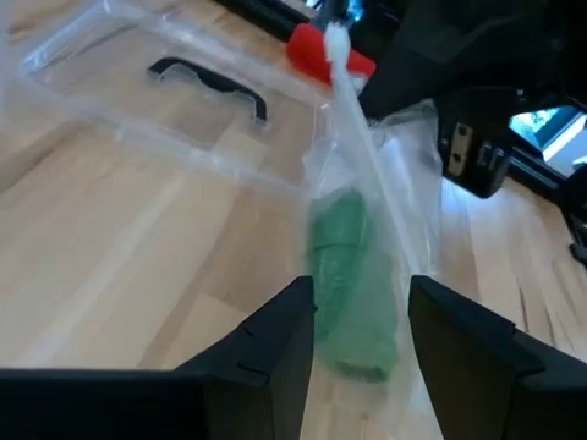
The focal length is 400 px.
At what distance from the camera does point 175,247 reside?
0.248 meters

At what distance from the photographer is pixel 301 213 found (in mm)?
318

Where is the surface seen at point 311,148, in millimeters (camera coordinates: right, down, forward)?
(18, -69, 384)

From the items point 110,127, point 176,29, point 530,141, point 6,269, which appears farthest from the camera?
point 530,141

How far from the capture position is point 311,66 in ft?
1.574

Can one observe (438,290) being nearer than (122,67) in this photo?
Yes

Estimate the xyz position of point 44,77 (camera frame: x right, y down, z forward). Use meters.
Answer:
(-0.179, -0.103, 0.294)

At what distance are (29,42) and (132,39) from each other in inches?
3.45

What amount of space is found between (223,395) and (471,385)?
0.047 metres

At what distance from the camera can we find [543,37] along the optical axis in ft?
0.549

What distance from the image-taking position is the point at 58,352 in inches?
7.27

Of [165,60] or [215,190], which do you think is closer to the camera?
[215,190]

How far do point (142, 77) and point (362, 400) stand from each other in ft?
1.000

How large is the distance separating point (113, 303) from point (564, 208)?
24.00 inches

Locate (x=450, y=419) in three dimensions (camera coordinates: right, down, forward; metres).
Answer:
(0.031, 0.040, 0.076)

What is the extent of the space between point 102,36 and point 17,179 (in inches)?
7.33

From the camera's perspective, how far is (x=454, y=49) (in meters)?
0.165

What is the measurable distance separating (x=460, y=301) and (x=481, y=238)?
0.369m

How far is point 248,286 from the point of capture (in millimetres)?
252

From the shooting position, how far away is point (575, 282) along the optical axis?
1.439 feet

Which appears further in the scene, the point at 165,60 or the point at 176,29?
the point at 176,29

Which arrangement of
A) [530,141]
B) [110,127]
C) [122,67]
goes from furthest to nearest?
[530,141], [122,67], [110,127]

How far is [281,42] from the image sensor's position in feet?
1.695
